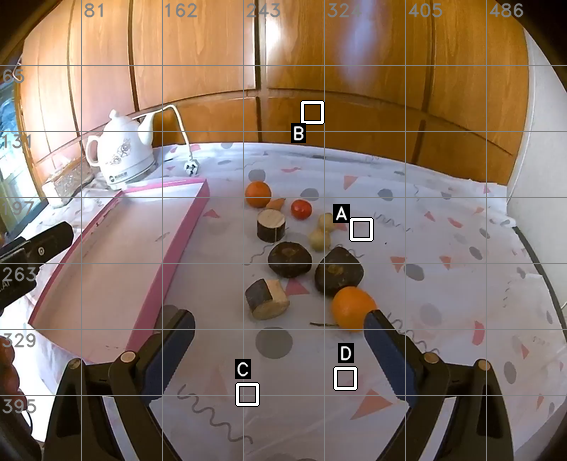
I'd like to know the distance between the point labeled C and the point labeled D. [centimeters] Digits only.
8
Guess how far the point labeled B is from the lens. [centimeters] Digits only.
42
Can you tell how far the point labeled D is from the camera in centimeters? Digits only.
14
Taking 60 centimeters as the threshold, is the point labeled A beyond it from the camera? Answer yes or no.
No.
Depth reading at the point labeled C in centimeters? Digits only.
13
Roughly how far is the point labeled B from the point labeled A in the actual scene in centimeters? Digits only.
31
